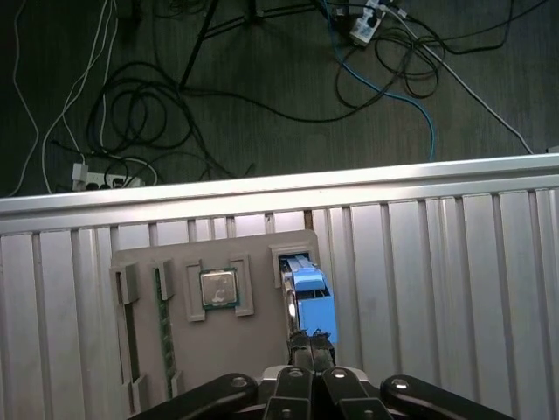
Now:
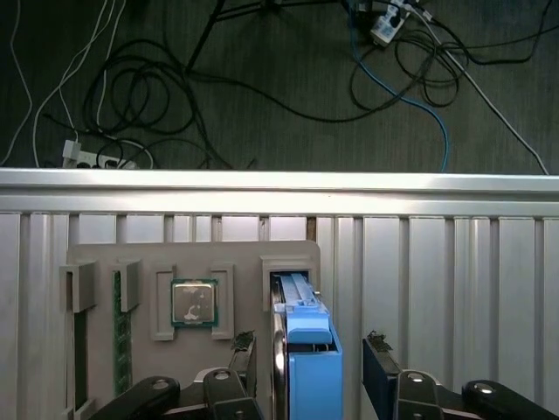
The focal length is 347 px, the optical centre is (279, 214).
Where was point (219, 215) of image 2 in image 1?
[232, 216]
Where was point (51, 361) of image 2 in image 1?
[107, 348]
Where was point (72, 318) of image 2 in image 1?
[122, 309]
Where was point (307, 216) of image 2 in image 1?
[304, 210]
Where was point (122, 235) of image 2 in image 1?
[154, 240]
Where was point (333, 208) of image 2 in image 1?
[324, 201]
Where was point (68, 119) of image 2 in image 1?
[73, 143]
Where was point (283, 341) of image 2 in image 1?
[293, 294]
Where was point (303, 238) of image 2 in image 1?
[302, 228]
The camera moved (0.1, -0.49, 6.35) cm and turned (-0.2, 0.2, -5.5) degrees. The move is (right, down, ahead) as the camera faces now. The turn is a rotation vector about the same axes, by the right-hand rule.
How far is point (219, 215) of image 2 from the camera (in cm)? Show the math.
Match in image 1: (232, 216)
Lens distortion: small
Without the rotation = (232, 216) rotated by (0.2, -0.2, 5.5) degrees = (231, 210)
Disparity in x = 231 - 219 = 12 px
Pixels from centre = 231 - 279 = -48 px
Depth = (focal length · move right - pixels from centre · move ahead) / disparity = (347 · 0.1 - (-48) · 6.35) / 12 = (34.7 - (-304.8)) / 12 = 339.5 / 12 = 28.3 cm
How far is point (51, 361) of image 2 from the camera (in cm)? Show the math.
Match in image 1: (107, 348)
Lens distortion: small
Without the rotation = (107, 348) rotated by (0.2, -0.2, 5.5) degrees = (94, 330)
Disparity in x = 94 - 51 = 43 px
Pixels from centre = 94 - 279 = -185 px
Depth = (focal length · move right - pixels from centre · move ahead) / disparity = (347 · 0.1 - (-185) · 6.35) / 43 = (34.7 - (-1174.75)) / 43 = 1209.45 / 43 = 28.1 cm
